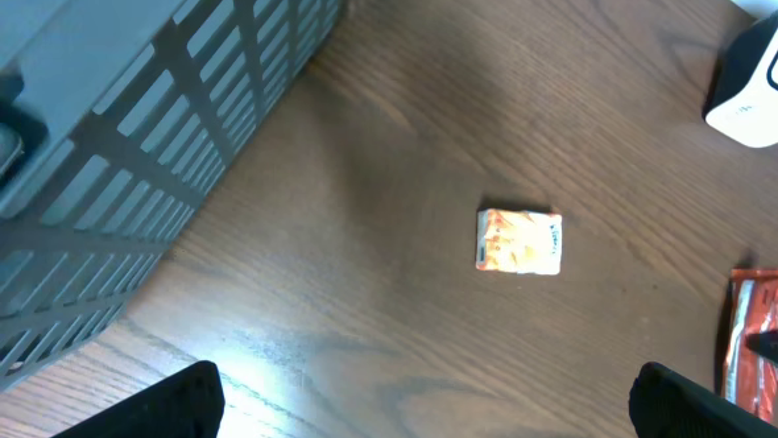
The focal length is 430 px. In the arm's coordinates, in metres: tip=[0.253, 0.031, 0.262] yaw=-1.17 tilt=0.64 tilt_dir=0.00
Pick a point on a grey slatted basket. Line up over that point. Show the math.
Grey slatted basket: pixel (100, 199)
Going straight down, the gripper lands at: (332, 315)
Error right in the picture ~ -0.106 m
Error up in the picture ~ 0.056 m
Picture right, in the arm's axes = (cos(yaw), sin(yaw)) = (cos(-1.17), sin(-1.17)) = (0.390, -0.921)
Picture up, in the arm's axes = (-sin(yaw), cos(yaw)) = (0.921, 0.390)
Move = error right * picture right + error up * picture up = -0.106 * (0.390, -0.921) + 0.056 * (0.921, 0.390) = (0.010, 0.119) m
Goal = tip + move = (0.253, 0.031) + (0.010, 0.119) = (0.263, 0.150) m
Distance to move = sqrt(0.010**2 + 0.119**2) = 0.119 m
Already lined up (within 0.02 m)? 0.119 >= 0.02, so no
